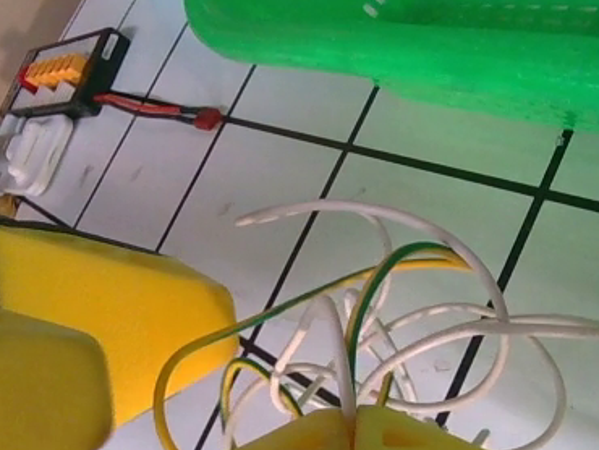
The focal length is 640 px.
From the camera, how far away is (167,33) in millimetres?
458

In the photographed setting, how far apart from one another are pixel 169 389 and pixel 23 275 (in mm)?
42

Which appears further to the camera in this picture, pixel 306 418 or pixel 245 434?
pixel 245 434

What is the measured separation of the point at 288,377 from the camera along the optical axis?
26.2 cm

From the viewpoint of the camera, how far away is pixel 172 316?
0.450 feet

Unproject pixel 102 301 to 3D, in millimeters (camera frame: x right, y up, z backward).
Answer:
(-42, -17, -141)

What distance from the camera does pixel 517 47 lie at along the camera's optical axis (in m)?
0.129

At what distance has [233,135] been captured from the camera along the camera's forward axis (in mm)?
356

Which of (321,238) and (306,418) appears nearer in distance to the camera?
(306,418)

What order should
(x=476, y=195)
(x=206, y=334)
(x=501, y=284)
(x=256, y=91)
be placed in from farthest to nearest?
(x=256, y=91)
(x=476, y=195)
(x=501, y=284)
(x=206, y=334)

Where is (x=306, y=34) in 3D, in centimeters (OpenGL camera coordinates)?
(0.2, 5.4, -17.9)

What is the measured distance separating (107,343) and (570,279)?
144mm

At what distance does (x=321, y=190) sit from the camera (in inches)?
11.61

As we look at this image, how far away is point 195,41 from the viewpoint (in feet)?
1.400

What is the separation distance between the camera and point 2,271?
14.7cm

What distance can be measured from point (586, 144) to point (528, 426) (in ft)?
0.321

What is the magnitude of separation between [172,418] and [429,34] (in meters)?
0.221

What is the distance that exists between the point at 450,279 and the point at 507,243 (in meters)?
0.025

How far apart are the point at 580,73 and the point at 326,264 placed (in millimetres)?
170

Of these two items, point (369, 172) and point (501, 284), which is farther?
point (369, 172)

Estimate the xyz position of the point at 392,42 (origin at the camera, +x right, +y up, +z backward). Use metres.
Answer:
(0.023, 0.045, -0.154)

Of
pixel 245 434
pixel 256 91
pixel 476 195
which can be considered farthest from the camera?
pixel 256 91

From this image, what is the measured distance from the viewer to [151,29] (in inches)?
18.81
